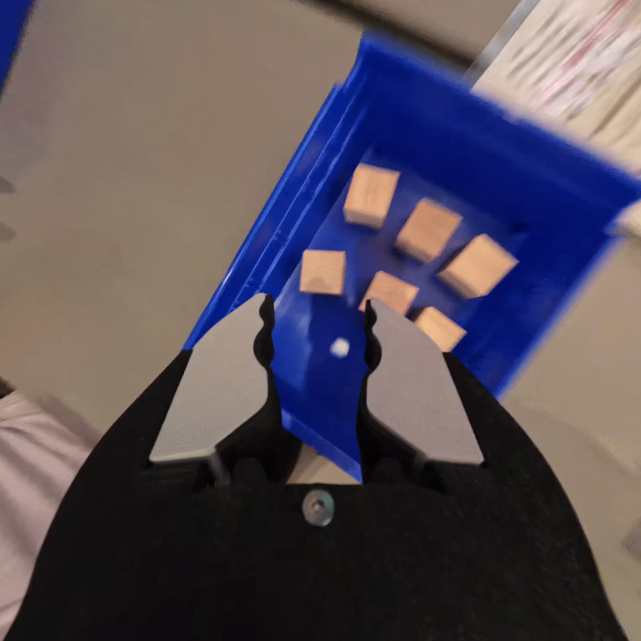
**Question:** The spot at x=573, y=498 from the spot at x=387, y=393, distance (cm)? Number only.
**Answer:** 34.0

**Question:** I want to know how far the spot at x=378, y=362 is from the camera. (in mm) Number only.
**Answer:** 88

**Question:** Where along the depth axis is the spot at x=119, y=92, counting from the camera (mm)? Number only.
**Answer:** 326

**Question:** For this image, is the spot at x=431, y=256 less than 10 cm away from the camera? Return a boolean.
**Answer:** False

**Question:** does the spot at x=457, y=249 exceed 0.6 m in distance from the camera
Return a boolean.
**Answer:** False

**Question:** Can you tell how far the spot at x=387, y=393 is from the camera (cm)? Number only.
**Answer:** 7.6

